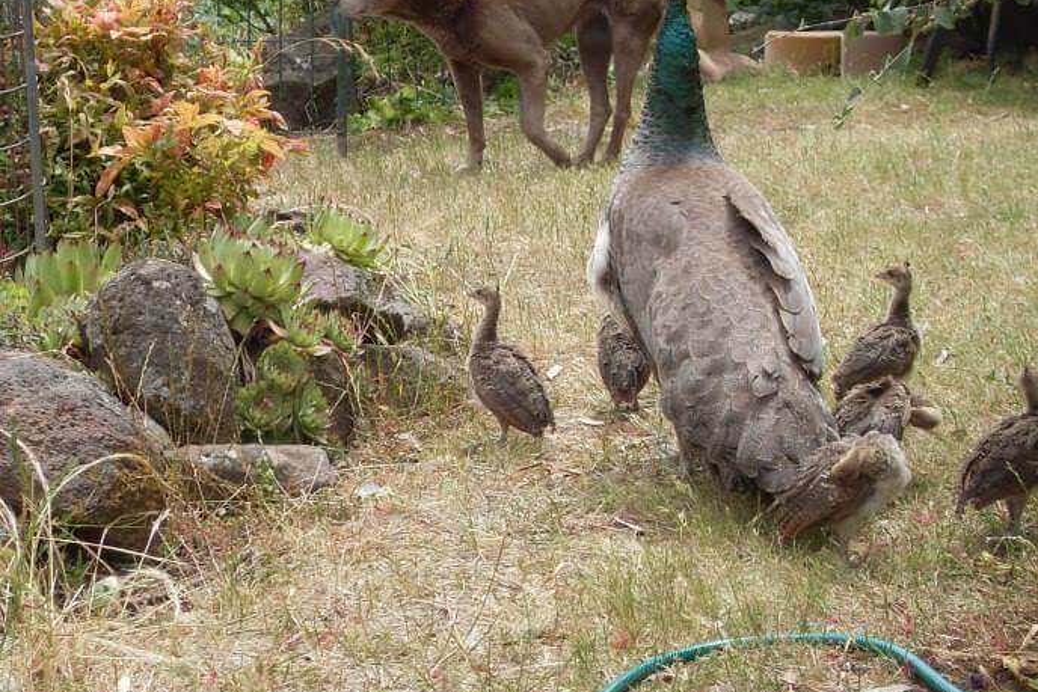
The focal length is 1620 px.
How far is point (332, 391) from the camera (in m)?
5.41
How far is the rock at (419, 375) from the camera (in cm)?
575.8
